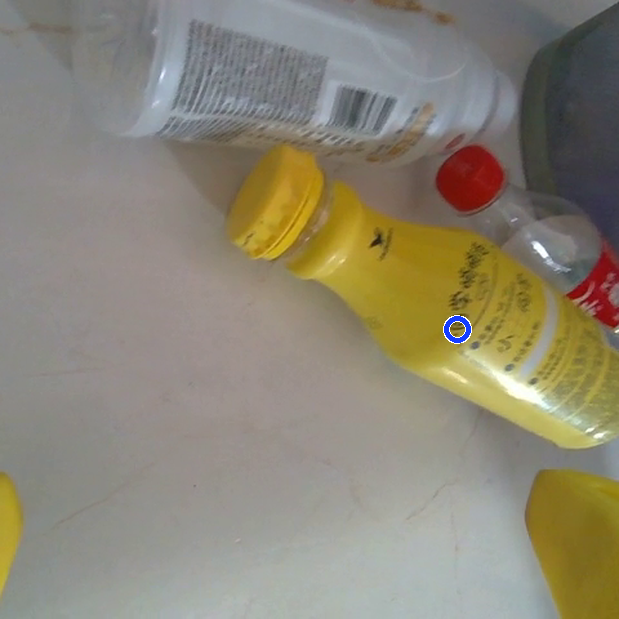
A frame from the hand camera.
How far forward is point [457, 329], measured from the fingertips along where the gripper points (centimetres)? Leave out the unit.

10.4

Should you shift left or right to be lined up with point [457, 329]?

right

